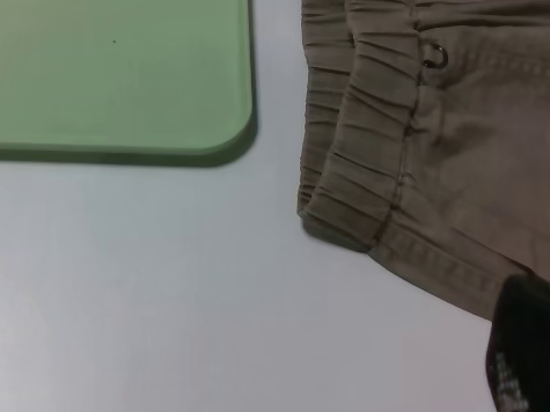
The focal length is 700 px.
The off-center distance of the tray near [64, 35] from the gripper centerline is 77 millimetres to the left.
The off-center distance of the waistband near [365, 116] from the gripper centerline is 99 millimetres to the right.
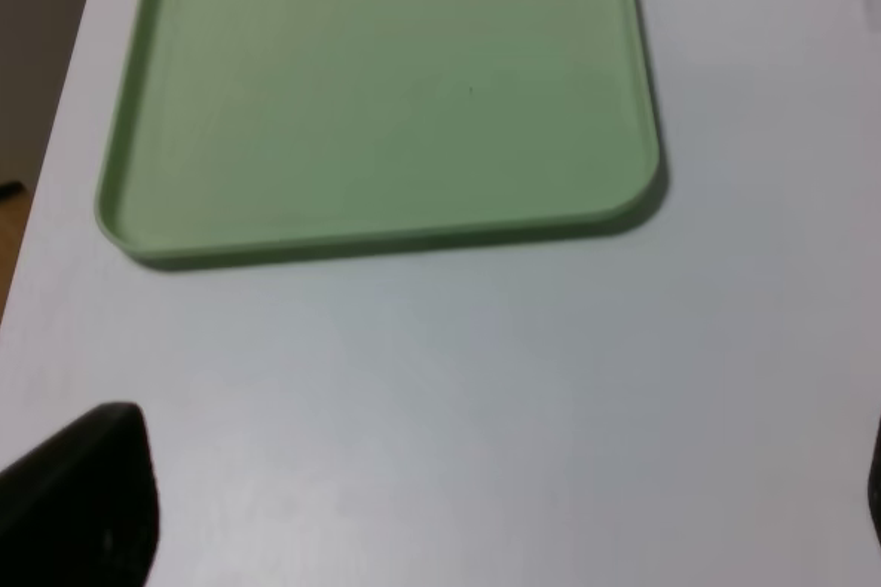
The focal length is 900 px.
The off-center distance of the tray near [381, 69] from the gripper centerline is 49 millimetres to the left.
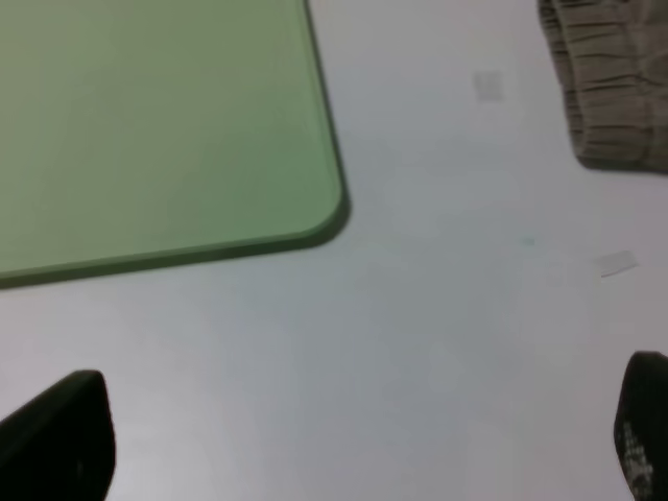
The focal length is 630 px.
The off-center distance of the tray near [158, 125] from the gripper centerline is 127 millimetres to the left.
